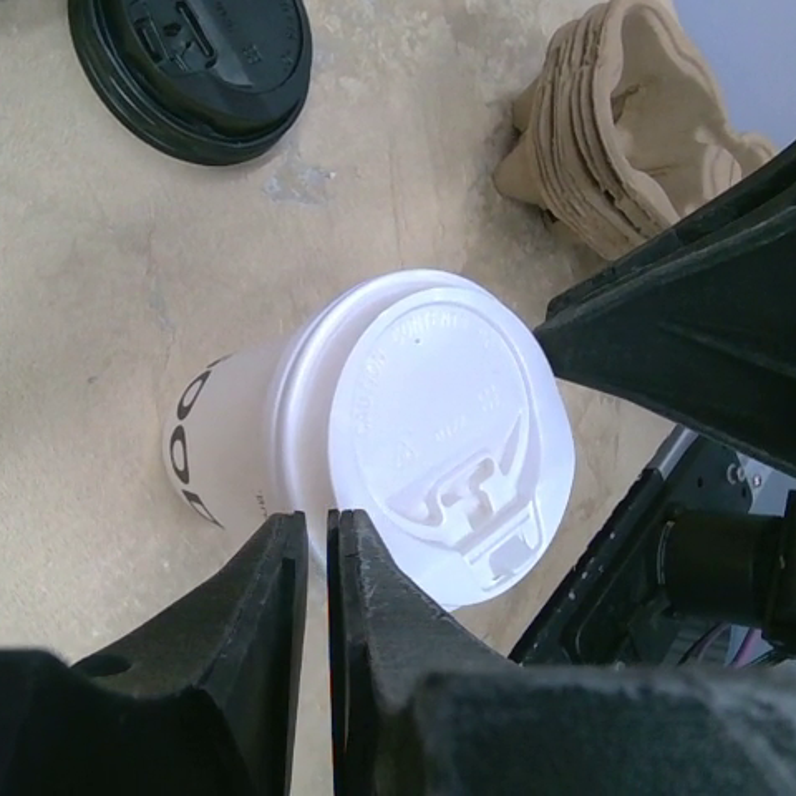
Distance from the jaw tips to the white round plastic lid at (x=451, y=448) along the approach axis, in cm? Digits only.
2.7
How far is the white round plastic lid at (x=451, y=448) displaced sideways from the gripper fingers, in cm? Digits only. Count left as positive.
-3.1
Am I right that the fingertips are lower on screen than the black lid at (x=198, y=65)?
yes
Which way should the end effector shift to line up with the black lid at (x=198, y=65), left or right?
left
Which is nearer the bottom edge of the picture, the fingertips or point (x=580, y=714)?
point (x=580, y=714)
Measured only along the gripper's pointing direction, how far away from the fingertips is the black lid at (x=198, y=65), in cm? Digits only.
17.0
